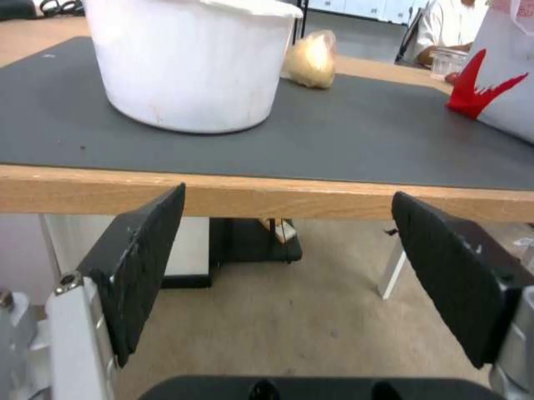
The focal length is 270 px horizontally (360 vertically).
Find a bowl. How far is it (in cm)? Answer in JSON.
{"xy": [189, 60], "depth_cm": 23.2}
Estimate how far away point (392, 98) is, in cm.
51.9
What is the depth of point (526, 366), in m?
0.071
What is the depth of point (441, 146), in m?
0.371
